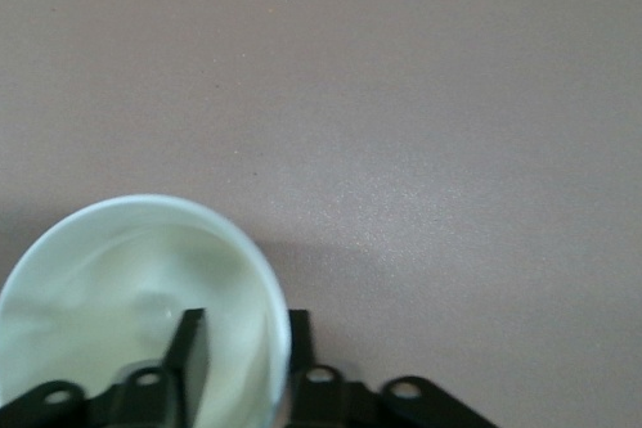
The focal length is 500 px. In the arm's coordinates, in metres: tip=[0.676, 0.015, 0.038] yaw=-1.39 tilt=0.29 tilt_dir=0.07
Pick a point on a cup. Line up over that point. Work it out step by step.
Cup: at (110, 307)
Where the gripper would land: (247, 322)
Gap right in the image ≈ -0.049 m
Gap up in the image ≈ 0.008 m
Image right, in the arm's axes = (cos(yaw), sin(yaw)) = (cos(-1.39), sin(-1.39)) = (0.180, -0.984)
Image up, in the arm's axes = (-sin(yaw), cos(yaw)) = (0.984, 0.180)
Move = gap right * image right + gap up * image up = -0.049 * (0.180, -0.984) + 0.008 * (0.984, 0.180) = (-0.001, 0.050) m
New position = tip + move = (0.676, 0.015) + (-0.001, 0.050) = (0.675, 0.065) m
Distance to move = sqrt((-0.001)^2 + 0.050^2) = 0.050 m
Lined up already (within 0.02 m)? 0.050 >= 0.02, so no
